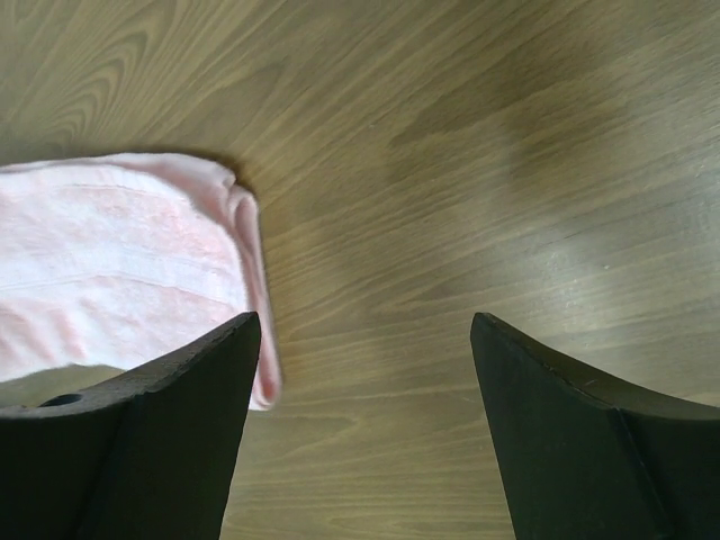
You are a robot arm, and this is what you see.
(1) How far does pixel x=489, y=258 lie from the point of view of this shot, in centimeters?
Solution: 22
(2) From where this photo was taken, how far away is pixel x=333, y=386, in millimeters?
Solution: 296
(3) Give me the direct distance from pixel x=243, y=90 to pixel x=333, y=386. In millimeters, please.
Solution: 193
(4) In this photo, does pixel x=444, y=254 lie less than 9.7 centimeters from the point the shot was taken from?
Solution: No
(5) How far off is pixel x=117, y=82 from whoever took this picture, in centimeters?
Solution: 29
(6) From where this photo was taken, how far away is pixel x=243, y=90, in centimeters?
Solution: 25
